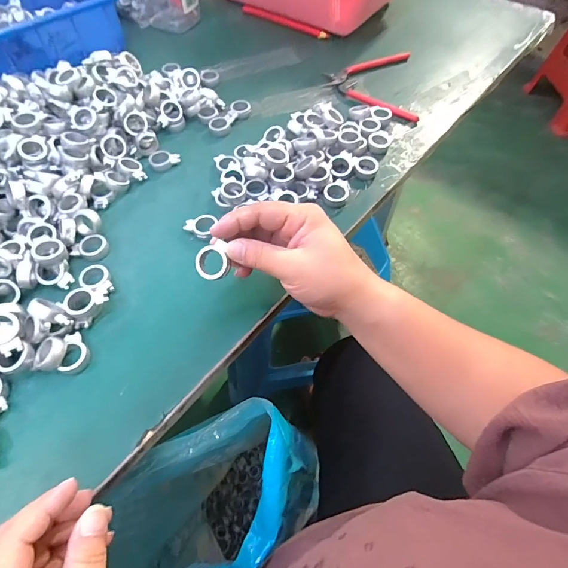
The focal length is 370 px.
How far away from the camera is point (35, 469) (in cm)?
26.3

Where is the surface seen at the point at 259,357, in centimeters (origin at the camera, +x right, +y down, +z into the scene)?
(-5.5, 16.4, 82.4)

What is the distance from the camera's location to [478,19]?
0.598 meters

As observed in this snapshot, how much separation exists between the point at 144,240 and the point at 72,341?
4.58 inches

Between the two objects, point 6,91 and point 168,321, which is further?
point 6,91

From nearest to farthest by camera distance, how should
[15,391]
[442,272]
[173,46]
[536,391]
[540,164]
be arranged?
[536,391], [15,391], [173,46], [442,272], [540,164]

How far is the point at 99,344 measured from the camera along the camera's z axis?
310 mm

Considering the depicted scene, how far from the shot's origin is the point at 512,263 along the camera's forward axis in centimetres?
120.5

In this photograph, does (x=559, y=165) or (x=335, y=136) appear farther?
(x=559, y=165)

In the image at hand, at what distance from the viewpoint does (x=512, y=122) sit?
1.434 metres

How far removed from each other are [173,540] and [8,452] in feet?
1.322

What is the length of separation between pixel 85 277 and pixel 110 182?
113mm

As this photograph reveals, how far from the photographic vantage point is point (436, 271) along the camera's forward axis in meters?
1.232

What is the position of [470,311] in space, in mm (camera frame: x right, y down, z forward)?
(600, 89, 1191)

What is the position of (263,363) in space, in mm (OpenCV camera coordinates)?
(-45, 178, 826)

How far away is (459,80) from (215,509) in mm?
897

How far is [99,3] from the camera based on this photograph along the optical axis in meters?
0.499

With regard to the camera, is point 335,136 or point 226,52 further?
point 226,52

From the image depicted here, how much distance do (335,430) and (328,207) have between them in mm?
311

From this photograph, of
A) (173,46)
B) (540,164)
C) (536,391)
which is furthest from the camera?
(540,164)

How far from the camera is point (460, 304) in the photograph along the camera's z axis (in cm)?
120.7

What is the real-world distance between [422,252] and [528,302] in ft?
1.159

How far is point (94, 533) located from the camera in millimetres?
209
